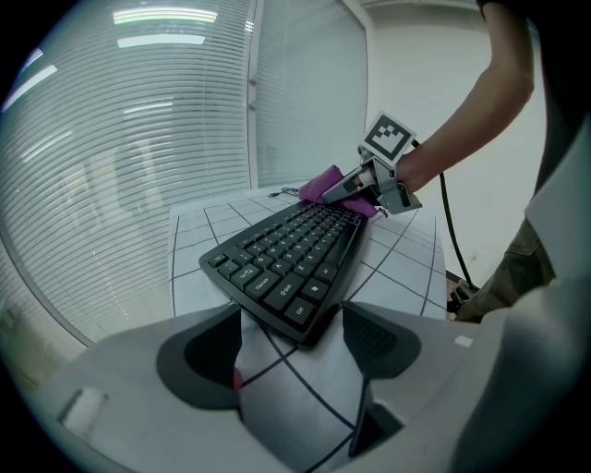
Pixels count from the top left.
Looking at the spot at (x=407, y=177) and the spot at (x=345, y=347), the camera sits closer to the spot at (x=345, y=347).
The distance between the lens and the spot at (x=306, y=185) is 29.3 centimetres.
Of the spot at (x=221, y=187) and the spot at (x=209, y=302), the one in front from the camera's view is the spot at (x=209, y=302).
